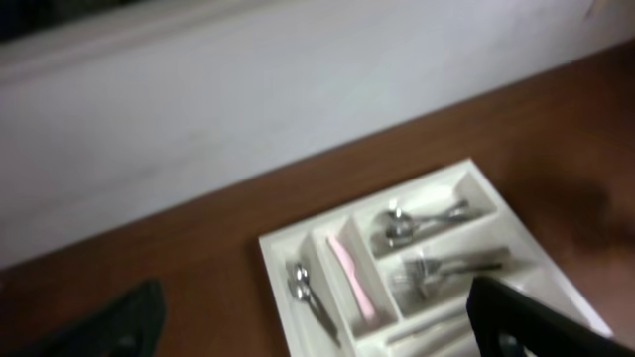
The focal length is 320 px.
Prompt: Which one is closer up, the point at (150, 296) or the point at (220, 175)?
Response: the point at (150, 296)

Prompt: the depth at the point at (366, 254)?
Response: approx. 22.1 inches

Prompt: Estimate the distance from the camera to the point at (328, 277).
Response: approx. 21.4 inches

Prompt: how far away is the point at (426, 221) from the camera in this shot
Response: approx. 24.3 inches

